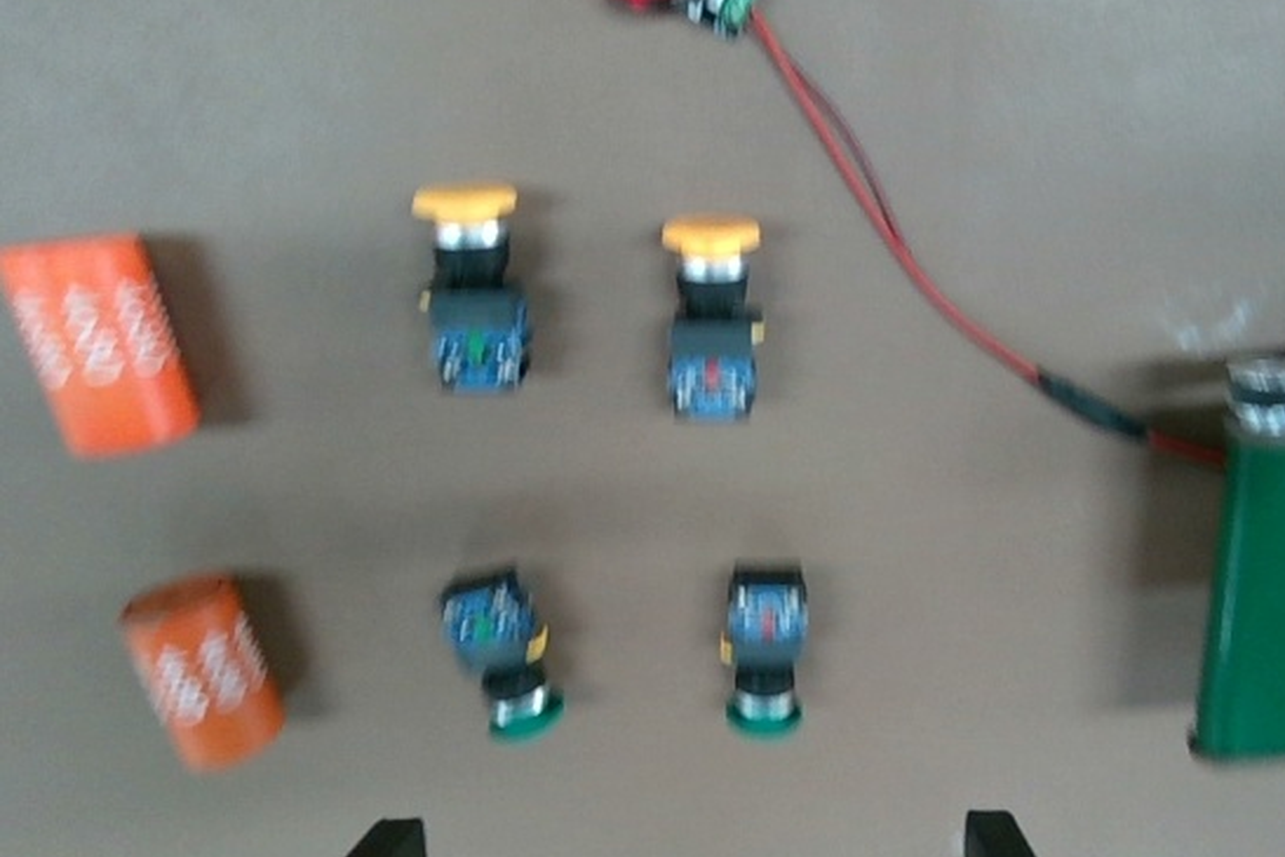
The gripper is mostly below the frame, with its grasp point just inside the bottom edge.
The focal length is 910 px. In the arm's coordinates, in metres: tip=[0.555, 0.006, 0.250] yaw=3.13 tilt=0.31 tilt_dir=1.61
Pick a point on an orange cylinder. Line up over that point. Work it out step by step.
Orange cylinder: at (85, 304)
Spot straight below the gripper: (723, 421)
Offset right in the image ~ -0.242 m
Offset up in the image ~ 0.057 m
Image right, in the arm's axes = (cos(yaw), sin(yaw)) = (cos(3.13), sin(3.13)) = (-1.000, 0.012)
Image up, in the arm's axes = (-sin(yaw), cos(yaw)) = (-0.012, -1.000)
Move = offset right * image right + offset up * image up = -0.242 * (-1.000, 0.012) + 0.057 * (-0.012, -1.000) = (0.241, -0.060) m
Goal = tip + move = (0.555, 0.006) + (0.241, -0.060) = (0.796, -0.054) m
Distance to move = sqrt(0.241**2 + (-0.060)**2) = 0.248 m
Lined up already (within 0.02 m)? 0.248 >= 0.02, so no
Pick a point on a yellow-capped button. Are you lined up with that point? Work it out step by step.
Yellow-capped button: at (696, 235)
Spot straight below the gripper: (723, 421)
Offset right in the image ~ -0.008 m
Offset up in the image ~ 0.076 m
Image right, in the arm's axes = (cos(yaw), sin(yaw)) = (cos(3.13), sin(3.13)) = (-1.000, 0.012)
Image up, in the arm's axes = (-sin(yaw), cos(yaw)) = (-0.012, -1.000)
Move = offset right * image right + offset up * image up = -0.008 * (-1.000, 0.012) + 0.076 * (-0.012, -1.000) = (0.007, -0.076) m
Goal = tip + move = (0.555, 0.006) + (0.007, -0.076) = (0.562, -0.070) m
Distance to move = sqrt(0.007**2 + (-0.076)**2) = 0.076 m
Lined up (within 0.02 m)? 0.076 >= 0.02, so no
